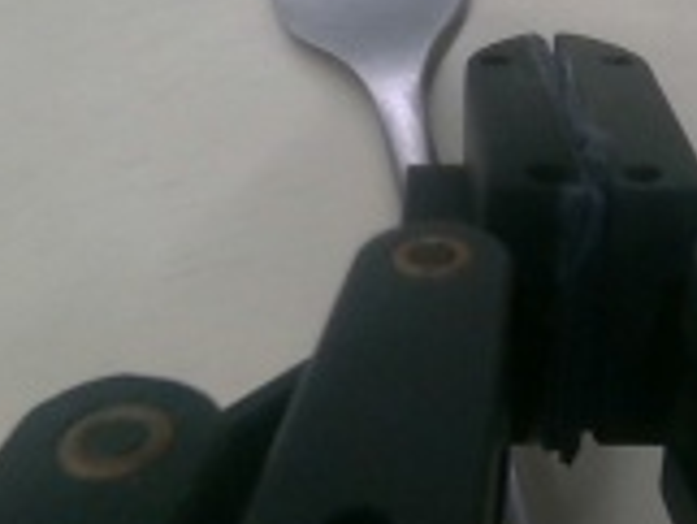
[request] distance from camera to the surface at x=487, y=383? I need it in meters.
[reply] Roughly 0.065 m
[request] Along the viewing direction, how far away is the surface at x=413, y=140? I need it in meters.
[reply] Roughly 0.105 m
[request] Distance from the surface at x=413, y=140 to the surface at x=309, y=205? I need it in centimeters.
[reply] Roughly 1.5 cm
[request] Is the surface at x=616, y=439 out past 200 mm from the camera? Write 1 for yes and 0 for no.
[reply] 0
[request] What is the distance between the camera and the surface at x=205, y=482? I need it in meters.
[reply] Roughly 0.064 m
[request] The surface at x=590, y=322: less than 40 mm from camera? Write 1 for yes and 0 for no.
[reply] 0
